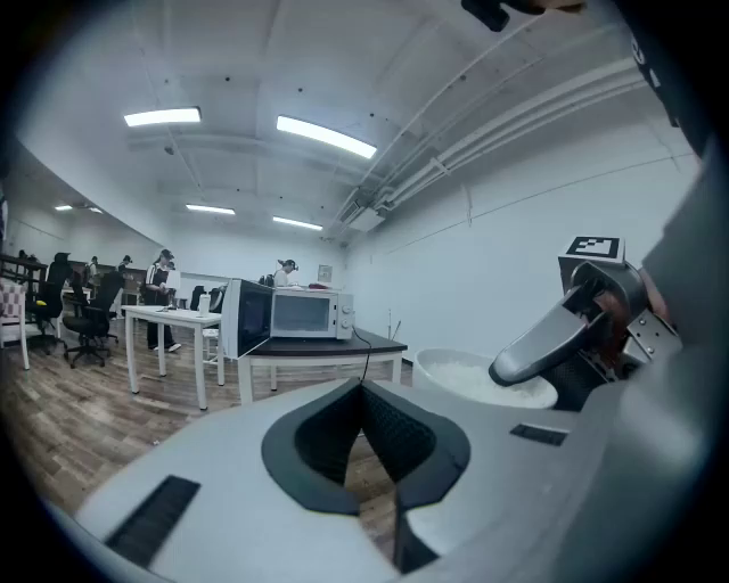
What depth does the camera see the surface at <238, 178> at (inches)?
Its depth is about 107.8 in.
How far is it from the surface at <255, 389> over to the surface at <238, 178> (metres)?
That's roughly 3.969 m.
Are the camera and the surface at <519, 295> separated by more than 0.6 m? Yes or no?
yes
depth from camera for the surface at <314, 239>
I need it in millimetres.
Roughly 5010 mm from the viewpoint.
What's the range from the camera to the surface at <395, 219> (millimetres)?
It's 3384 mm away.
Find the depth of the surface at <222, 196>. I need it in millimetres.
I'd say 3129 mm.
